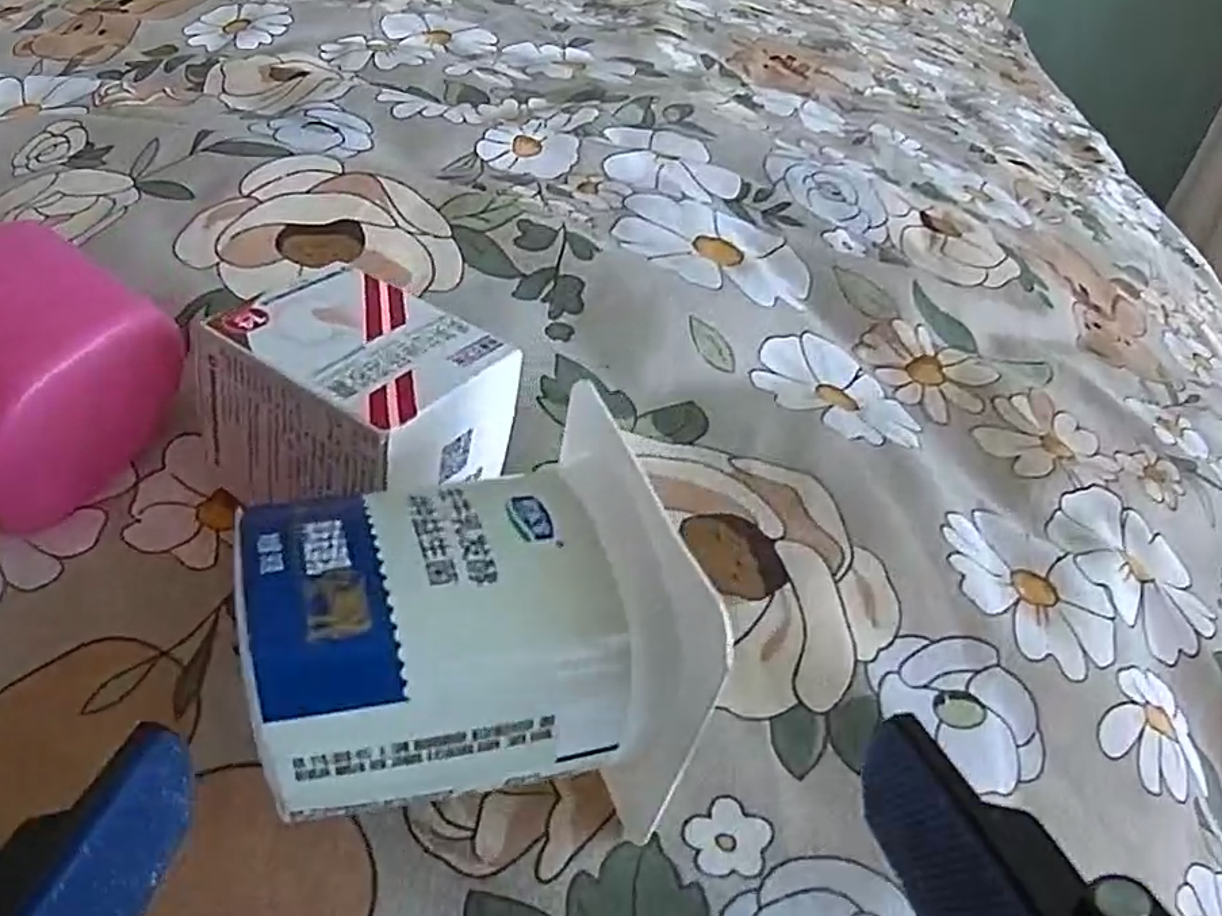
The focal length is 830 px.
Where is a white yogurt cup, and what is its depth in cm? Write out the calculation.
Pixel: (456, 659)
Edge pixels: (256, 743), (705, 577)
Apparent span = sqrt((705 - 256)^2 + (743 - 577)^2) = 479 px
Real span ≈ 6.4 cm
Distance = focal length * real span / apparent span = 830 * 6.4 / 479 = 11.1 cm
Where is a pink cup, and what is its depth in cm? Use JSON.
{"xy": [23, 388], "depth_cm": 14.5}
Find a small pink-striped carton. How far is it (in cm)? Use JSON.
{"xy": [348, 388], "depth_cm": 15.3}
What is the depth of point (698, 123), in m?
0.406
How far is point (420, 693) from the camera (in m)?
0.107
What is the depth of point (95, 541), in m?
0.170
